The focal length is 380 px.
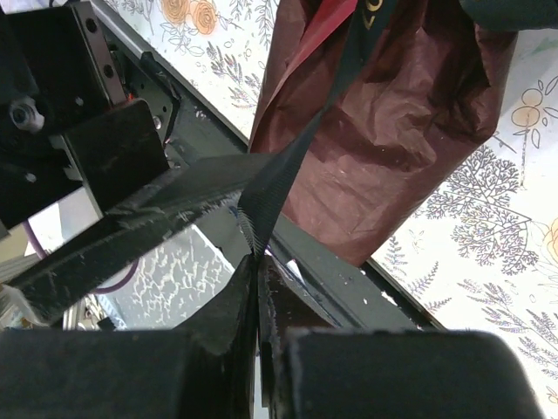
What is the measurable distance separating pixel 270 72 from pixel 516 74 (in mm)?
137

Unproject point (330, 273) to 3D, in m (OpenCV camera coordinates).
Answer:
(0.045, 0.056, 0.330)

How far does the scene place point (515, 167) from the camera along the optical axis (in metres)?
0.221

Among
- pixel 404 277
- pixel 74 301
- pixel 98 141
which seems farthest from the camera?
pixel 404 277

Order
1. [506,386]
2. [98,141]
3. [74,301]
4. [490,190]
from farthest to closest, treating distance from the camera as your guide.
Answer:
[490,190]
[98,141]
[74,301]
[506,386]

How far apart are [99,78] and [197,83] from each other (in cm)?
19.1

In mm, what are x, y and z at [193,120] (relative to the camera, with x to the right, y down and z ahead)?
(-86, -89, 373)

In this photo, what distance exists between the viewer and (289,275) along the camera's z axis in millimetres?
357

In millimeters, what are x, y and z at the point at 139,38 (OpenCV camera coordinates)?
(-146, -178, 388)

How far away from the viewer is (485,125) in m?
0.192

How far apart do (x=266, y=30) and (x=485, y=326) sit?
26.6 centimetres

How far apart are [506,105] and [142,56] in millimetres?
336

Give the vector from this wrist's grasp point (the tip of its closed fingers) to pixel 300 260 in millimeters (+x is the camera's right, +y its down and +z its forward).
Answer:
(27, 27, 197)

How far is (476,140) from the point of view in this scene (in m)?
0.196

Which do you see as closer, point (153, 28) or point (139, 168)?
point (139, 168)

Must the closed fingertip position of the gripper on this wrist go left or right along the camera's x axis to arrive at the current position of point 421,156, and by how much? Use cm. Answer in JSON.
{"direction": "right", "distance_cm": 8.3}

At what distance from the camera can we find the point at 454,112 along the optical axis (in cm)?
19.5

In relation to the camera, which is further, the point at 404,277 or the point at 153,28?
the point at 153,28

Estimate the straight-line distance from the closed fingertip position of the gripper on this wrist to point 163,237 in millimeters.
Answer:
43

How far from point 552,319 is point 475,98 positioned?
5.84 inches

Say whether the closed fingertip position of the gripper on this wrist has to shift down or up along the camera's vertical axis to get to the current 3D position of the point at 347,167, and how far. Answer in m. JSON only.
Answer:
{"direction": "up", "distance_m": 0.045}

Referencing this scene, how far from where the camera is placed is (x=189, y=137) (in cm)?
38.4

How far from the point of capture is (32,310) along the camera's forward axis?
0.131m

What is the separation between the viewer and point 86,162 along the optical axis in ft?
0.521

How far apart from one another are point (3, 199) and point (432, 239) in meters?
0.249

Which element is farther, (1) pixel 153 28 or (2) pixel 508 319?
(1) pixel 153 28

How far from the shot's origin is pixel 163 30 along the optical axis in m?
0.358
